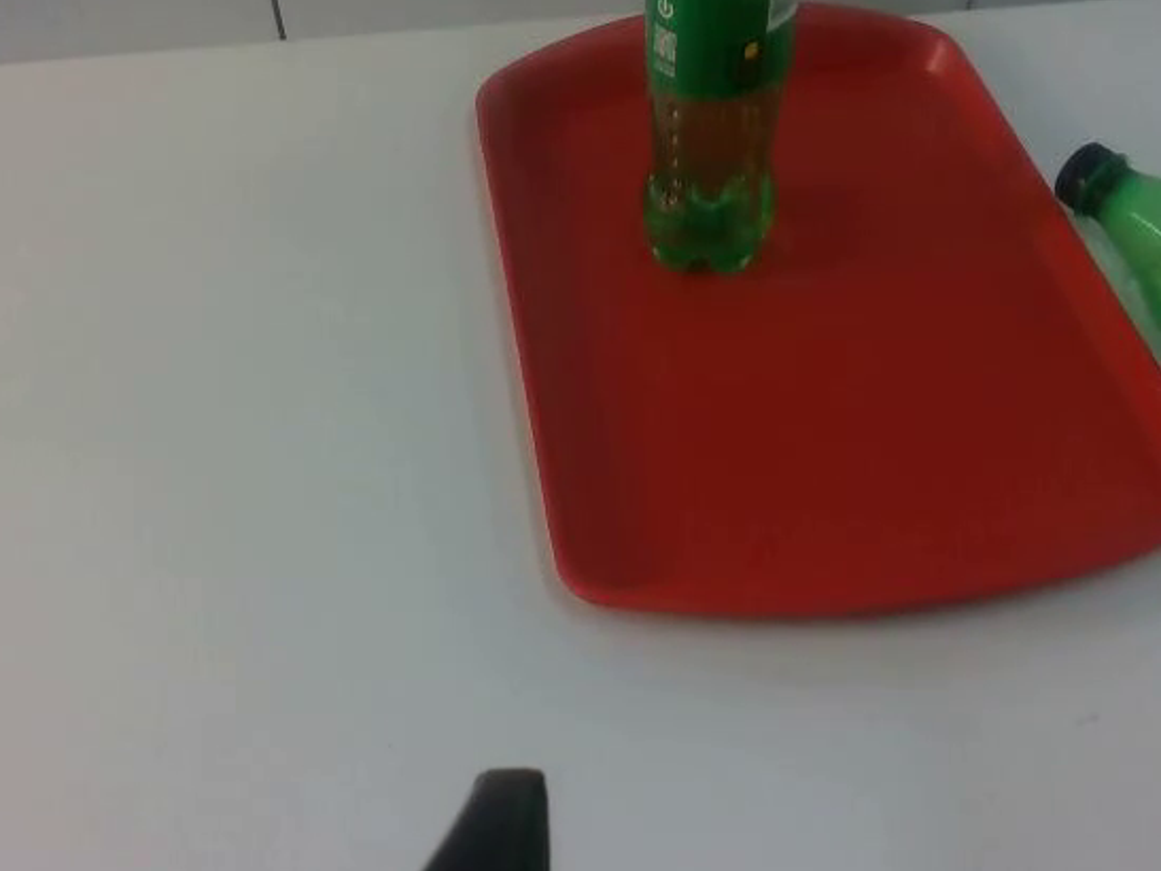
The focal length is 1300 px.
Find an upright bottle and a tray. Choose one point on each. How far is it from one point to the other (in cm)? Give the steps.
Upright bottle: pixel (714, 115), depth ≈ 52.3 cm
Tray: pixel (894, 436), depth ≈ 52.5 cm
Offset across the image ≈ 14.8 cm
Depth offset = 52.5 - 52.3 = 0.2 cm
Total distance = √(offset across the image² + depth offset²) = √(14.8² + 0.2²) = 14.8 cm
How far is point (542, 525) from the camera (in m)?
0.501
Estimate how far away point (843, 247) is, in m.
0.601
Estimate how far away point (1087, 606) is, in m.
0.474
